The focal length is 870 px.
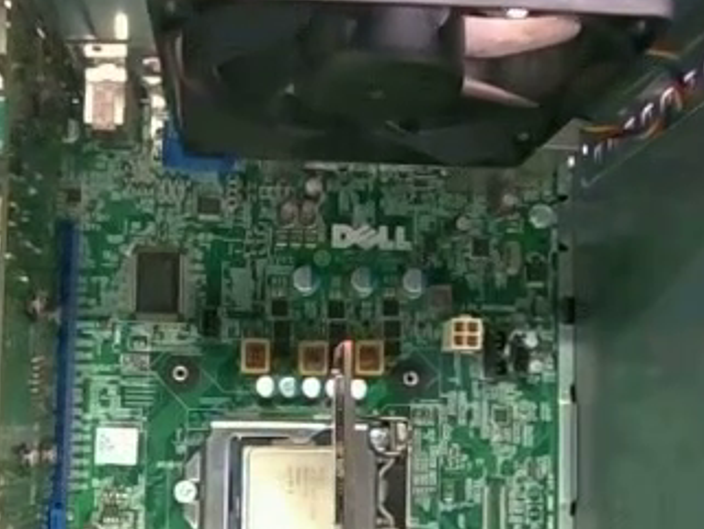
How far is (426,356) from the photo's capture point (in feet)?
0.945

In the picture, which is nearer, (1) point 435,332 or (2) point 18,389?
(2) point 18,389

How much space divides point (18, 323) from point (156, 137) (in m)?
0.095

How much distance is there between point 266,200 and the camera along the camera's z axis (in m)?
0.291

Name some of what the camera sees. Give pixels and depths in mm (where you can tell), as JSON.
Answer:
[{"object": "ram", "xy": [341, 508]}, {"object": "fan", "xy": [406, 25], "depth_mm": 181}, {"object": "silver processor chip", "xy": [284, 499], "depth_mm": 269}]

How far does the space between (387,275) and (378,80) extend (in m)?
0.109

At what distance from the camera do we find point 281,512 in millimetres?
268

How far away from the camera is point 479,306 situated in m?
0.294

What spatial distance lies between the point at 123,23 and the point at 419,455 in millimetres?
159

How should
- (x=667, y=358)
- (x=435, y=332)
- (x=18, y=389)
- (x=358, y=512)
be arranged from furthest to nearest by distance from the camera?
(x=435, y=332), (x=358, y=512), (x=667, y=358), (x=18, y=389)

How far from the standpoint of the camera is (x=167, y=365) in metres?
0.277

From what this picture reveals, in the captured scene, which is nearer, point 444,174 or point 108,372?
point 108,372

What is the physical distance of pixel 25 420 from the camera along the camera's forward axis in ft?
0.728

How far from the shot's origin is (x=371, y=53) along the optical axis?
182 millimetres

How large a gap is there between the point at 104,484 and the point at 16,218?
0.097 m

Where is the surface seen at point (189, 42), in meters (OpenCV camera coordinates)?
(-0.034, -0.046, 0.187)

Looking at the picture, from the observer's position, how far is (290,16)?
0.588ft

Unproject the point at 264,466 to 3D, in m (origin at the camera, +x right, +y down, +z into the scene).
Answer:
(-0.028, 0.064, 0.270)
